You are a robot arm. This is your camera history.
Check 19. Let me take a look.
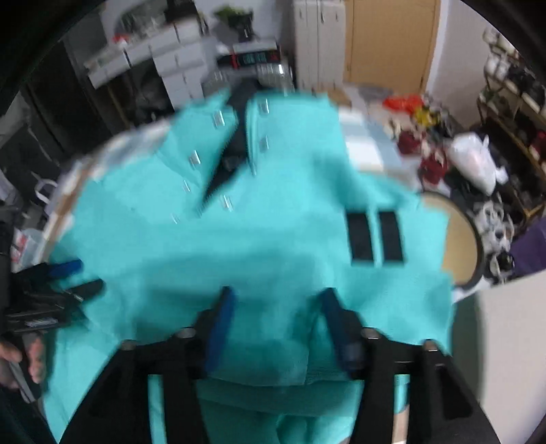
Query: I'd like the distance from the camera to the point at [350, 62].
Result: about 1134 mm
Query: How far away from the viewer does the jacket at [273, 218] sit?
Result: about 176 mm
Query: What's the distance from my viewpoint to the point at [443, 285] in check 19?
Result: about 125 mm
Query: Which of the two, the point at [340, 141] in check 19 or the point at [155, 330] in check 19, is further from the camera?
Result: the point at [340, 141] in check 19
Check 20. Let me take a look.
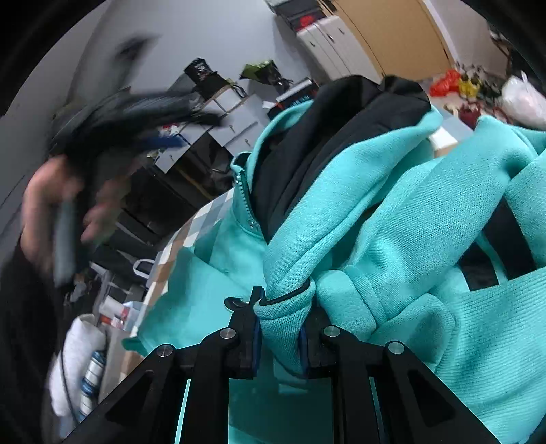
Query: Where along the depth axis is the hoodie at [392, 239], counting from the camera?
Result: about 89 mm
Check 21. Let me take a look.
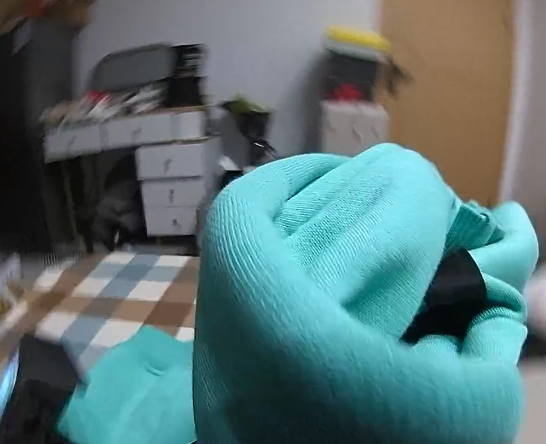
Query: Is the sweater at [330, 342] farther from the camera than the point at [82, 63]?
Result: no
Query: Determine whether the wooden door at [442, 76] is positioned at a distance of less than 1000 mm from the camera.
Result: no
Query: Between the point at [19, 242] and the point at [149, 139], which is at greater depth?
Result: the point at [19, 242]
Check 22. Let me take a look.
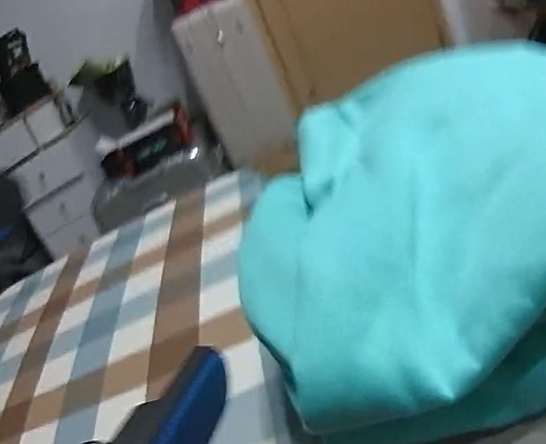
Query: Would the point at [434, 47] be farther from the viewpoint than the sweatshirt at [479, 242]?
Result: yes
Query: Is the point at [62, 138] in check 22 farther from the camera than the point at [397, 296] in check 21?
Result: yes
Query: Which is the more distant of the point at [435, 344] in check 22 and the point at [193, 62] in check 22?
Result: the point at [193, 62] in check 22
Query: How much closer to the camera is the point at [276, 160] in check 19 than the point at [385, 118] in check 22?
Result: 107 mm
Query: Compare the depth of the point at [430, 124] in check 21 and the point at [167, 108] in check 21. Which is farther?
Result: the point at [430, 124] in check 21
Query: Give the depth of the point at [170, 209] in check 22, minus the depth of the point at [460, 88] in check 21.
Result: -911 mm
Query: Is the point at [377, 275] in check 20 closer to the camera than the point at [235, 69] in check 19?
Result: yes
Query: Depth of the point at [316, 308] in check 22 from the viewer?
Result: about 200 mm
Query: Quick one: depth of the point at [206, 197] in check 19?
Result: about 210 mm
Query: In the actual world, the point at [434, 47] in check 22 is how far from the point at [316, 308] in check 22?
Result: about 2230 mm
